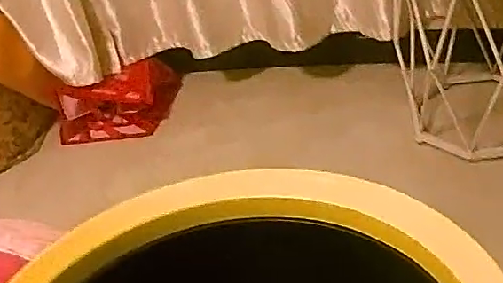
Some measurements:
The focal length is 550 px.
**Give me the longest visible dimension of the red bag. (in centimeters) Answer in JSON.**
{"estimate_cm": 35}

